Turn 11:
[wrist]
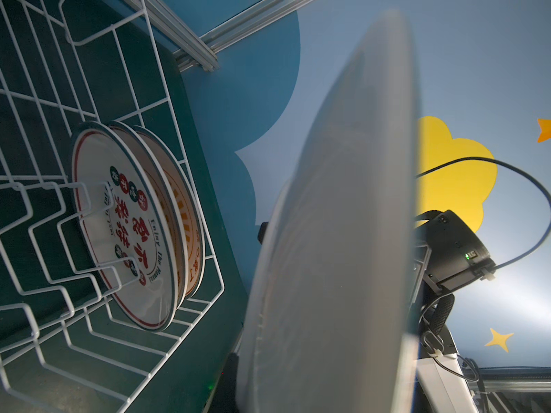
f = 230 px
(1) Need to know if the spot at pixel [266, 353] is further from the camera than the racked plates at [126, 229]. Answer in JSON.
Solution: {"estimate": false}
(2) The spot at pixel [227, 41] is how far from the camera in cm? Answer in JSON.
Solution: {"estimate_cm": 61.9}
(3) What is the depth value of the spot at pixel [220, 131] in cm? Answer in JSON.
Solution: {"estimate_cm": 68.3}
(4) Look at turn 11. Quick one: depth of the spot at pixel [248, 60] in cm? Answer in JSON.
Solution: {"estimate_cm": 63.8}
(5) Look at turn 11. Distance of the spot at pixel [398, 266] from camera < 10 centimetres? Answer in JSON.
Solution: {"estimate": true}
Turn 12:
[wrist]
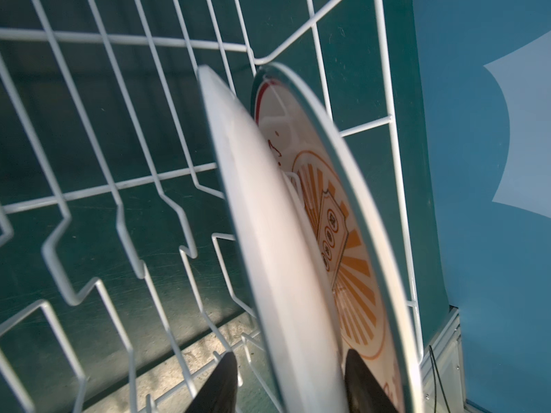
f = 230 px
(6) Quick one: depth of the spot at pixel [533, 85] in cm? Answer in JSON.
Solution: {"estimate_cm": 33.8}
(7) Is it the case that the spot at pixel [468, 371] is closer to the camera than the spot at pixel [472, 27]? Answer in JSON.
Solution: {"estimate": false}
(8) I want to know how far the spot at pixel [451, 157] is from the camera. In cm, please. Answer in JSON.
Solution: {"estimate_cm": 43.8}
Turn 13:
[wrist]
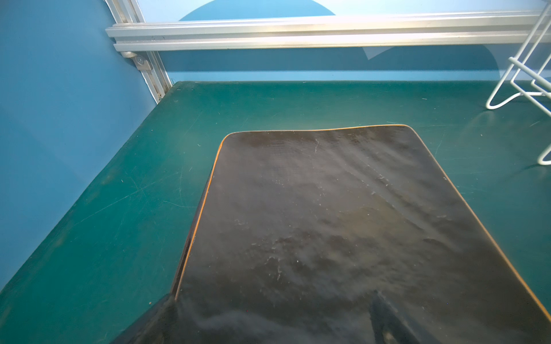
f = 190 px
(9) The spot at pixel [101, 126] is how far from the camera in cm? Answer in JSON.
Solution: {"estimate_cm": 31.3}
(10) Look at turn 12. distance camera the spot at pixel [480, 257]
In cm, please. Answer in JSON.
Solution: {"estimate_cm": 44.5}
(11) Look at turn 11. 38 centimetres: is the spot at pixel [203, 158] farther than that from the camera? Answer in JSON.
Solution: {"estimate": true}
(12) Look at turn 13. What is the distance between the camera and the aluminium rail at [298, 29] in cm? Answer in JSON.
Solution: {"estimate_cm": 28.6}
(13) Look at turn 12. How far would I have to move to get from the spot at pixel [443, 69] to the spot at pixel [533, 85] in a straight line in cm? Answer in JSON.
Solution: {"estimate_cm": 12.8}
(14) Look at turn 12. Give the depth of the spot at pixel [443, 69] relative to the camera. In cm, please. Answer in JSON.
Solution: {"estimate_cm": 41.4}
